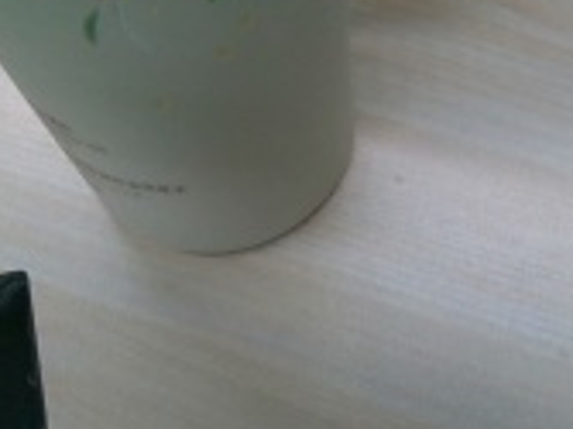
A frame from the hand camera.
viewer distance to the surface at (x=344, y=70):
17.6 centimetres.
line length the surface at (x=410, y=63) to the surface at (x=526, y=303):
8.3 centimetres.
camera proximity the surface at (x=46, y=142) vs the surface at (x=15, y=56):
The surface at (x=15, y=56).
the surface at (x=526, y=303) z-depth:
19.1 centimetres.
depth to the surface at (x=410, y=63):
23.0 centimetres.
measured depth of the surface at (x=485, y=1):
23.7 centimetres.
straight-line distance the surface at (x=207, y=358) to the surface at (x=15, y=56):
9.2 centimetres.
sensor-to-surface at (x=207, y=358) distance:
19.4 centimetres.
